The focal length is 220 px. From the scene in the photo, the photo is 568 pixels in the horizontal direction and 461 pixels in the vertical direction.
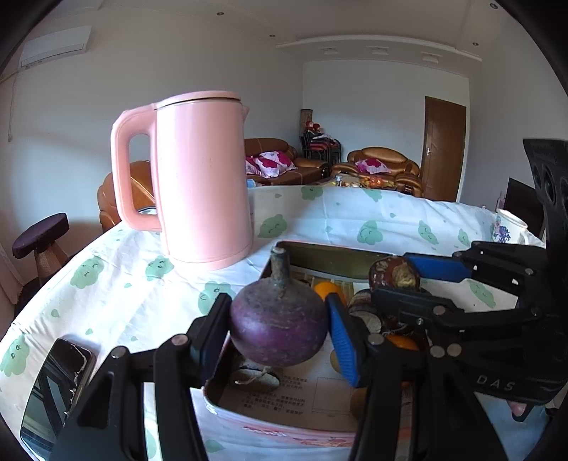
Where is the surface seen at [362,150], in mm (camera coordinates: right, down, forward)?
(1549, -1675, 3498)

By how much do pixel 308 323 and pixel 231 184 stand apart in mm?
213

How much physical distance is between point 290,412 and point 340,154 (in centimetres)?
460.9

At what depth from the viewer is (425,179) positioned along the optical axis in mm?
3363

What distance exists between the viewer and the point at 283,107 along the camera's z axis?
11.747 feet

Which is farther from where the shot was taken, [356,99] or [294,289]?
[356,99]

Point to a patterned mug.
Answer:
[508, 227]

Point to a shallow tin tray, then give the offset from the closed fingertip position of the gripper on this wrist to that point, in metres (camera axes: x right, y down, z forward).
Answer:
(330, 254), offset (0.062, -0.021, 0.120)

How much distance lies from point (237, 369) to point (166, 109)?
26.3cm

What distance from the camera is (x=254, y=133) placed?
3.193 meters

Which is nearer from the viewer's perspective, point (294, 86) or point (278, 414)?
point (278, 414)

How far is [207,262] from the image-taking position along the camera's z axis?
0.905 feet

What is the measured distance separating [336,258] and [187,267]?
0.638 ft

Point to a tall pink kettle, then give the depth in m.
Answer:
(202, 177), 0.233 m

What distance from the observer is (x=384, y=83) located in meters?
2.980

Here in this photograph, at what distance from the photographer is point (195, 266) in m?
0.276

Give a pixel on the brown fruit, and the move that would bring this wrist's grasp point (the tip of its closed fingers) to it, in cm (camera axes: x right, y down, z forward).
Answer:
[394, 273], offset (7.6, -1.5, -0.5)

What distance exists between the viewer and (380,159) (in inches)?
130.32

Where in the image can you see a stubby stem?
[280,267]

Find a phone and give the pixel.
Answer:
[53,390]

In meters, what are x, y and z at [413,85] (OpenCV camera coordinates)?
(2.571, -2.986, 2.693)

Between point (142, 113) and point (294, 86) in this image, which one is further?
point (294, 86)

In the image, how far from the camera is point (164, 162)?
21.7 centimetres
